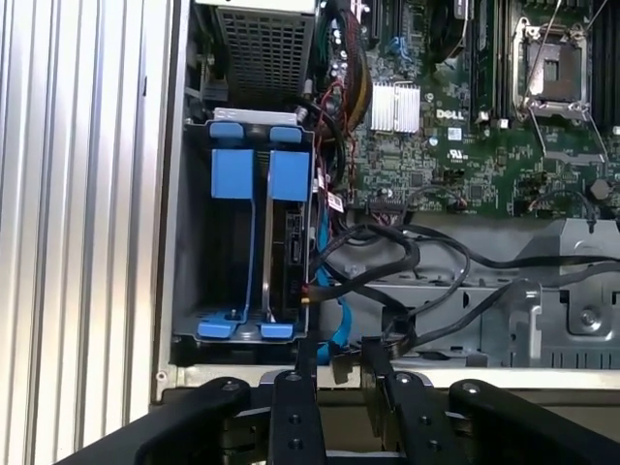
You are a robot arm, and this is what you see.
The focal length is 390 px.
The z-distance from the camera to the surface at (258, 369) is 7.3 inches.
From the camera's viewpoint, the closer of the surface at (376, 31) and the surface at (281, 255) is the surface at (281, 255).
Between the surface at (287, 410) and the surface at (532, 210), the one more in the foreground is the surface at (287, 410).
The real-world distance between the surface at (454, 417) and the surface at (258, 369) is approximately 4.3 inches.
From the camera's viewpoint, the farther of the surface at (454, 417) and the surface at (409, 451) is the surface at (454, 417).
The distance from the surface at (532, 210) to the surface at (409, 451) is 13.8 inches.
Measured point to point, the surface at (376, 31) and the surface at (281, 255) are 9.9 inches apart.
